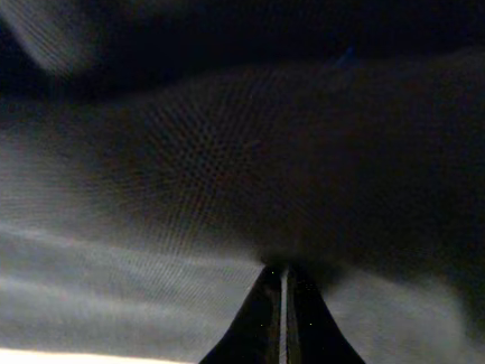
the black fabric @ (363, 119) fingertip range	5 centimeters
